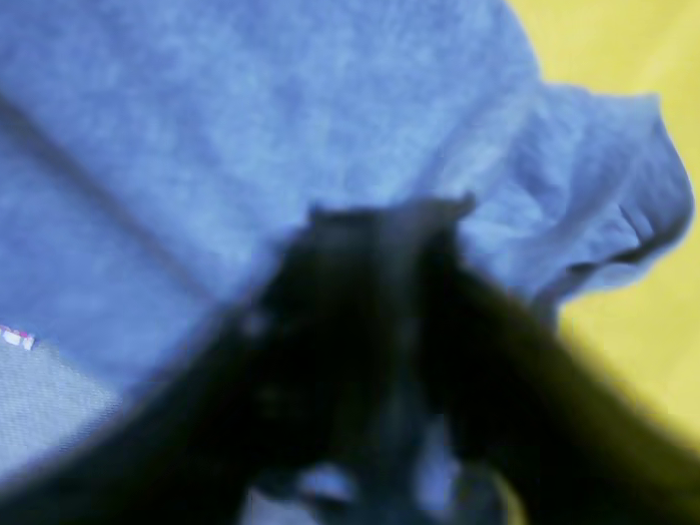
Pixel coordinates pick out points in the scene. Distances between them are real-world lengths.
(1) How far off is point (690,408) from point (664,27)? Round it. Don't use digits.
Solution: Sixteen centimetres.
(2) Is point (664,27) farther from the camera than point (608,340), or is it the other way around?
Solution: Point (608,340).
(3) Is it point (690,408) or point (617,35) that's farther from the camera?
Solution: Point (690,408).
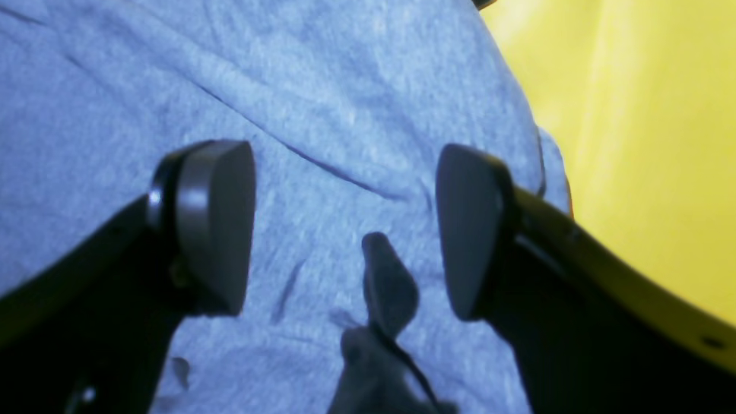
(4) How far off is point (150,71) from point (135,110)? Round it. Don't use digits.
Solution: Three centimetres.
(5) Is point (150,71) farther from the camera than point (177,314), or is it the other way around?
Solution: Point (150,71).
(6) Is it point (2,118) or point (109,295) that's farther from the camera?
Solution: Point (2,118).
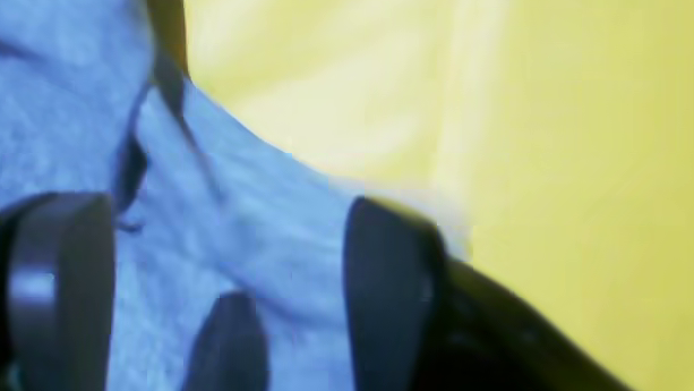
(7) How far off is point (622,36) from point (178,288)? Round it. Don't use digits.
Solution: Nineteen centimetres.
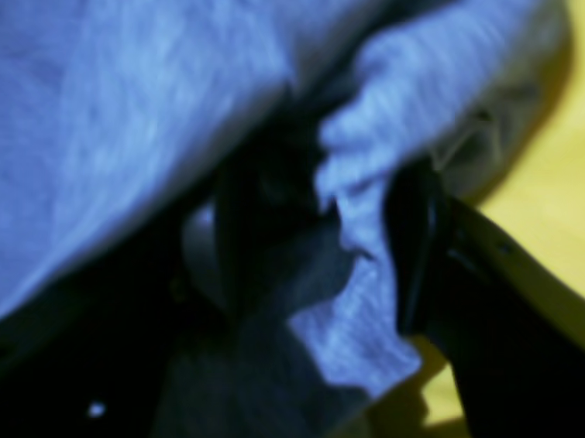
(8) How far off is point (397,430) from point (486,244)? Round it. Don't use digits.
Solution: Eight centimetres.
